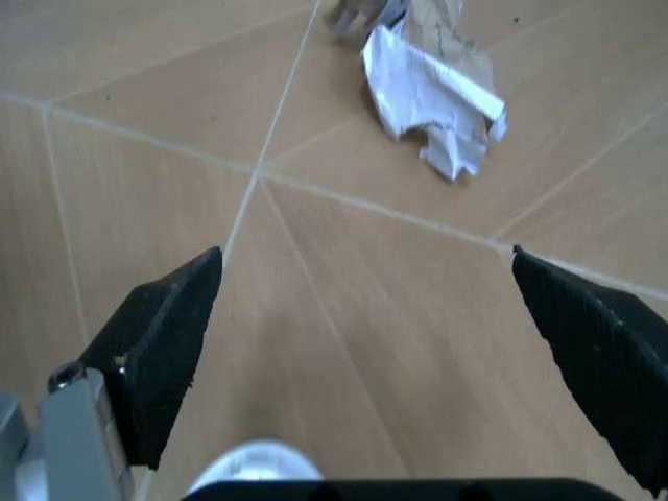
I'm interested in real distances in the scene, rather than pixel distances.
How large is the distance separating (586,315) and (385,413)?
16.0 centimetres

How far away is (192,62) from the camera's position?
1.162 ft

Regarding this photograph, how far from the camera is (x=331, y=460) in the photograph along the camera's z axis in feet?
0.70

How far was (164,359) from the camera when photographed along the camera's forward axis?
0.08 metres

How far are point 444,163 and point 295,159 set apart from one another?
13.4 centimetres

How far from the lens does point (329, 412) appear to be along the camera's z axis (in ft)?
0.74

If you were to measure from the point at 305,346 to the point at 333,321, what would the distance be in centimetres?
2.5

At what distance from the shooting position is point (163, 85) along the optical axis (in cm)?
33.7

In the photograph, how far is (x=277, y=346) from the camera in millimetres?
241

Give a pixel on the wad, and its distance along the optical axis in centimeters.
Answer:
(430, 96), 29.4 centimeters

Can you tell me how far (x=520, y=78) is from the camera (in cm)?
38.4

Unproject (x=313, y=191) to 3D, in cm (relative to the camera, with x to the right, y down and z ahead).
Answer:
(-1.5, -4.1, 29.7)

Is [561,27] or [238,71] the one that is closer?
[238,71]

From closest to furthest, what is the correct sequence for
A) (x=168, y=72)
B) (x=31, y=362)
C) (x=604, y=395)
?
(x=604, y=395), (x=31, y=362), (x=168, y=72)

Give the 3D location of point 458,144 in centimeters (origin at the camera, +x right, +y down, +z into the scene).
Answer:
(11.1, -7.2, 29.2)

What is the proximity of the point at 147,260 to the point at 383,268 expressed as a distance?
185mm

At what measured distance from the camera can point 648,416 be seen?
7.2 cm

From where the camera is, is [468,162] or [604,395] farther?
[468,162]
